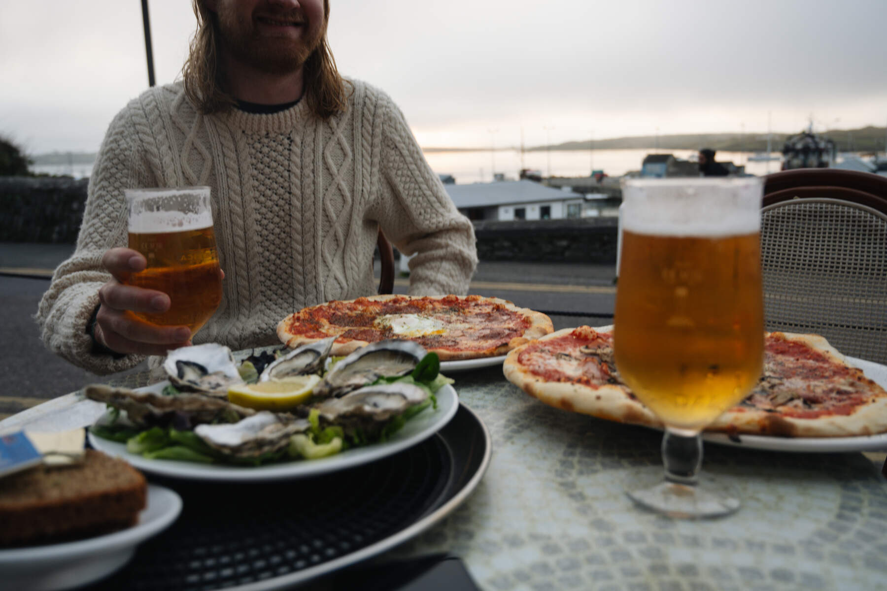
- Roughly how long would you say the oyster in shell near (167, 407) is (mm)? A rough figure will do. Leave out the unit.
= 110
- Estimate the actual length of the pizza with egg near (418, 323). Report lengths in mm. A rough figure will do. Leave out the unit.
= 307
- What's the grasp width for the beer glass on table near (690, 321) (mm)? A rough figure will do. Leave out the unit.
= 88
